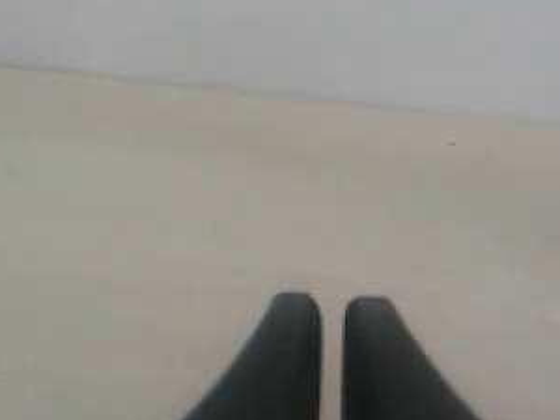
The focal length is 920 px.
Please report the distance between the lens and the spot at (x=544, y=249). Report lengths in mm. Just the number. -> 551
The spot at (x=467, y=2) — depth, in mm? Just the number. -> 666
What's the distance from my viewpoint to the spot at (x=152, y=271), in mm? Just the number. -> 509
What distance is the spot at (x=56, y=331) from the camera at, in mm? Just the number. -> 461
